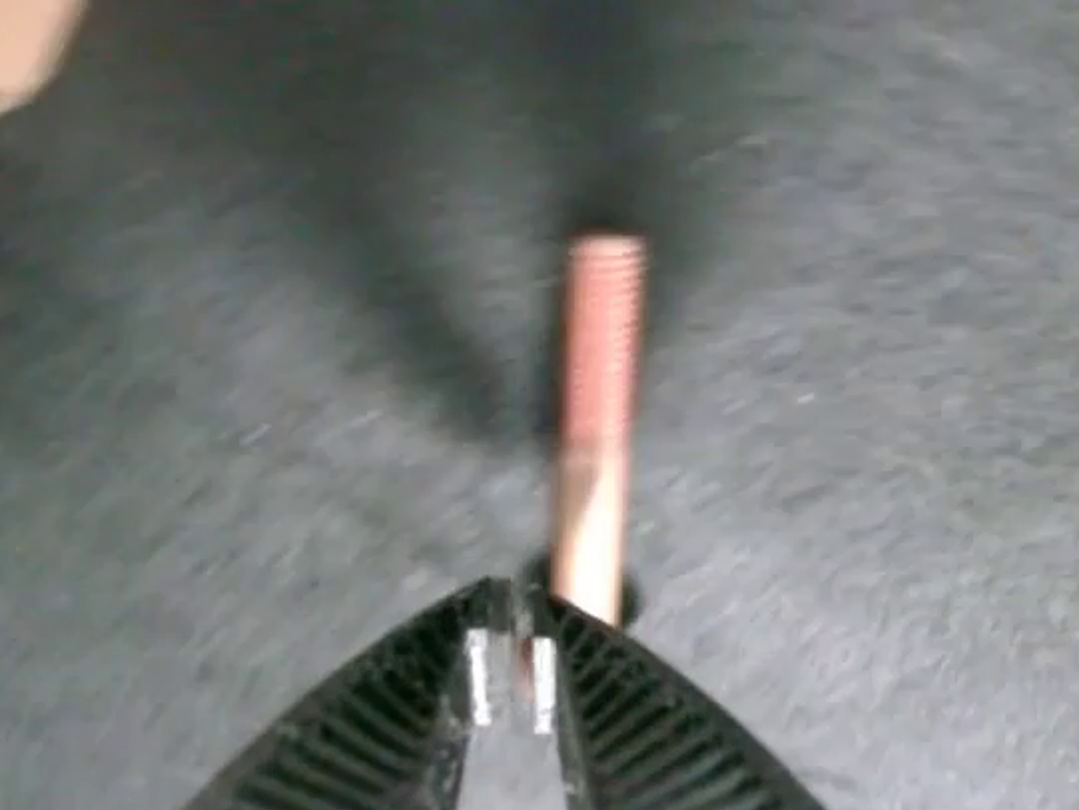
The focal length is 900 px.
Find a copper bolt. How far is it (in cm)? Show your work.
Position in the image: (597, 400)
Opposite edges: (559, 426), (629, 431)
Size in the image = sqrt((629 - 559)^2 + (431 - 426)^2) = 70 px
Actual size: about 1.1 cm
Distance = focal length * actual size / size in the image = 900 * 1.1 / 70 = 14.1 cm
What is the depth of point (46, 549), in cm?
15.2
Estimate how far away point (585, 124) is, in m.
0.12
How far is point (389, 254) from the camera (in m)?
0.13
